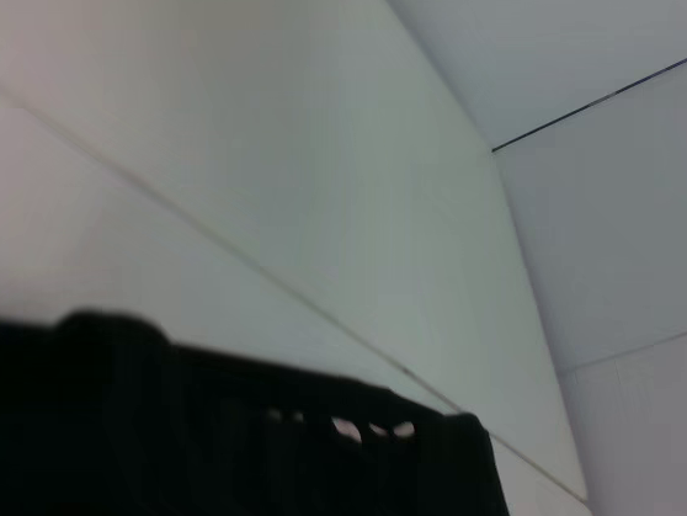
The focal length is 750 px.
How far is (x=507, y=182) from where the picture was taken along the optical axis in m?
1.200

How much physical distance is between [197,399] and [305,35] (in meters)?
0.422

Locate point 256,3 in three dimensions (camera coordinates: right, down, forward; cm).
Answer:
(-6.9, -20.2, 59.4)

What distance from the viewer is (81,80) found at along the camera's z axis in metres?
0.361

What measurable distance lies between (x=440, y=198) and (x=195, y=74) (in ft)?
1.402

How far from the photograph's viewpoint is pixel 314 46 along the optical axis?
2.210 feet

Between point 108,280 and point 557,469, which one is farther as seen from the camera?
point 557,469

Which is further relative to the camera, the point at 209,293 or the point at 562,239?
the point at 562,239

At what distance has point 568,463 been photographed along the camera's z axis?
2.923 feet

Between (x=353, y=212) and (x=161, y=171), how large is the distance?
233 millimetres

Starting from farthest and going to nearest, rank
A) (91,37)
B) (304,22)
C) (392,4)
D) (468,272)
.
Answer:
(392,4) > (468,272) > (304,22) > (91,37)

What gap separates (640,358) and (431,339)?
1.486 feet

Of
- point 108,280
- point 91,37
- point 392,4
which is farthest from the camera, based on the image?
point 392,4

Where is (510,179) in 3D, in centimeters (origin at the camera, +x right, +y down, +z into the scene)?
(26.5, -12.6, 119.9)

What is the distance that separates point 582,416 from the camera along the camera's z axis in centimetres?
98.0

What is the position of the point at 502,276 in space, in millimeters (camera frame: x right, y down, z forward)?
(202, 23, 958)

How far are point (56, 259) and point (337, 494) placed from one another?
0.201 meters

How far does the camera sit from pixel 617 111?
1.150 meters

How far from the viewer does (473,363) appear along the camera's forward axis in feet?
2.349

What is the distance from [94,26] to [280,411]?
22.2 centimetres

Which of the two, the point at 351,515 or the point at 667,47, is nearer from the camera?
the point at 351,515

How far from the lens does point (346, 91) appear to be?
0.699 metres

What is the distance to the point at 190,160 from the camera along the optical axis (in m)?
0.416
